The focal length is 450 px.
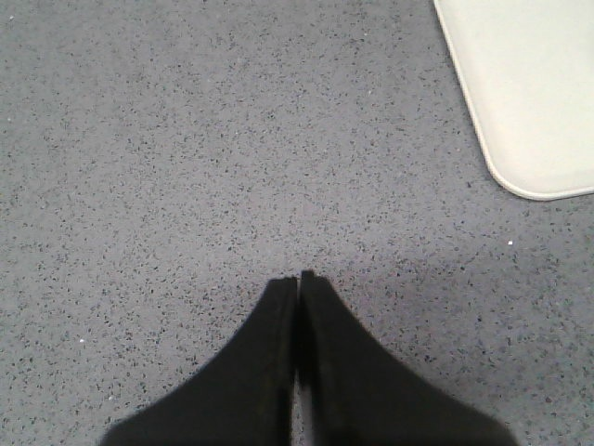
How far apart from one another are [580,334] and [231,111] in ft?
0.967

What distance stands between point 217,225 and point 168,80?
0.508 feet

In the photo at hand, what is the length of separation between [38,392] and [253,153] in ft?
0.751

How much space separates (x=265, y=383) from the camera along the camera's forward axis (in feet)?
0.233

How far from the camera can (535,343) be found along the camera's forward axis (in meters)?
0.274

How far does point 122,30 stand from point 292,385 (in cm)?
44.3

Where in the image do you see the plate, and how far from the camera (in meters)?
[529, 84], 0.343 meters

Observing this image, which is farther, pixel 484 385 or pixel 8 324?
pixel 8 324

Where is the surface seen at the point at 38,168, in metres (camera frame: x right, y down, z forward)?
(-0.225, -0.029, 0.399)

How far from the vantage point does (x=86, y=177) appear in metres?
0.386

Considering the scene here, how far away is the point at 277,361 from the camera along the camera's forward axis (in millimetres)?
79

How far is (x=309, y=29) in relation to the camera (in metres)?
0.407

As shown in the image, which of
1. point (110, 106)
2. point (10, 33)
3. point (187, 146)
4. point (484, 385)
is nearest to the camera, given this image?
point (484, 385)

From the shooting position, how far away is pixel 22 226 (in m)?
0.378

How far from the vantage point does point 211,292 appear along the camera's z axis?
1.065ft

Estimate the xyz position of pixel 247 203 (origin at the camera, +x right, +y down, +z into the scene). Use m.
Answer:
(-0.039, 0.001, 0.348)

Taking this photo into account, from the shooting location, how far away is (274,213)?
0.340 m

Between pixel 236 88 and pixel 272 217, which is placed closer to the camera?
pixel 272 217
